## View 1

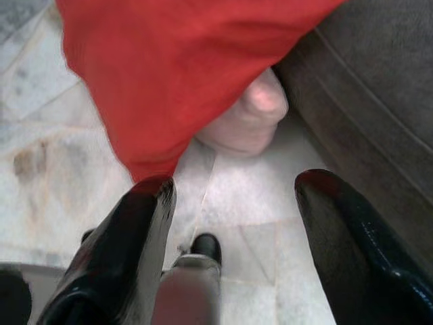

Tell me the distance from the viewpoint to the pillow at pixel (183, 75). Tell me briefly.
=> Around 281 mm.
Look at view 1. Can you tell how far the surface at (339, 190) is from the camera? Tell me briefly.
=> 77 mm.
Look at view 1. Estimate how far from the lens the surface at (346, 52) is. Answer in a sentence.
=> The surface at (346, 52) sits about 255 mm away.
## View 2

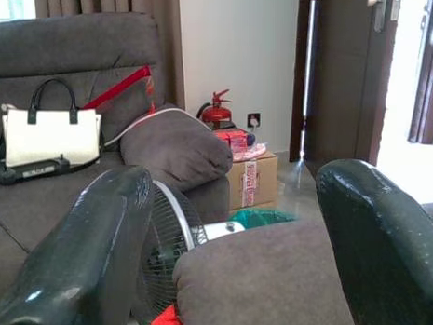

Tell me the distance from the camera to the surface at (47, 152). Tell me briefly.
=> 1143 mm, roughly.
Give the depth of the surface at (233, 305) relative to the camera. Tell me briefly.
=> Roughly 488 mm from the viewpoint.
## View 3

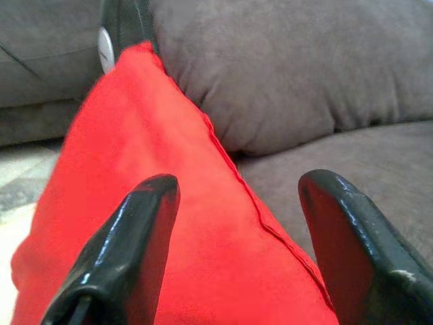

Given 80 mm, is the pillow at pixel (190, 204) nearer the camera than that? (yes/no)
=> no
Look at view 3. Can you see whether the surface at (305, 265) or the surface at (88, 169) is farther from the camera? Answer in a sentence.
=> I think the surface at (88, 169).
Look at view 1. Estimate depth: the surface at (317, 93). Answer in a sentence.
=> I'd estimate 317 mm.
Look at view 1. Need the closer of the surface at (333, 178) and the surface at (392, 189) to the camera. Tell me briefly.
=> The surface at (333, 178), it seems.
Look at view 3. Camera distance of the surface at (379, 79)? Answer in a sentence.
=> The depth is 313 mm.
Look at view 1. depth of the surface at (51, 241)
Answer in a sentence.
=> That's 663 mm.
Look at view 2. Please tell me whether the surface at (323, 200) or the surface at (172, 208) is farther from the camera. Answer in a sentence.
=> The surface at (172, 208) is deeper.
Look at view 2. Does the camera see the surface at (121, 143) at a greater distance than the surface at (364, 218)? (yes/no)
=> yes
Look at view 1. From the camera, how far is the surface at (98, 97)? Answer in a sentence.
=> That's 457 mm.
